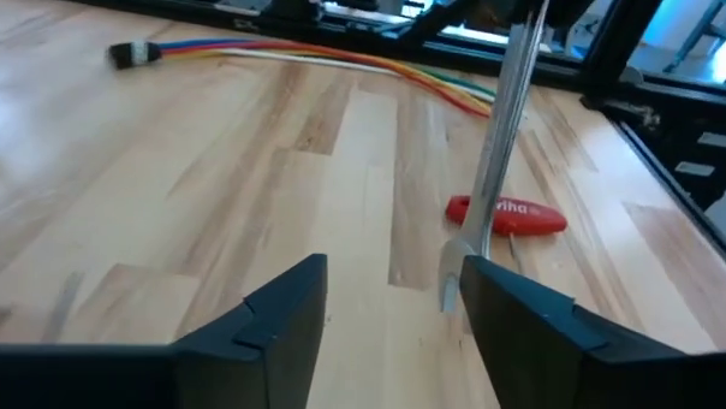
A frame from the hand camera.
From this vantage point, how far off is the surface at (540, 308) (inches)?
Close to 2.8 in.
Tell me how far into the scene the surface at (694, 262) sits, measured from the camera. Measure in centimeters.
25.4 cm, roughly.
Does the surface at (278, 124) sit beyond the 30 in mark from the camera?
No.
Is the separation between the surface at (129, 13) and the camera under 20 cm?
No.
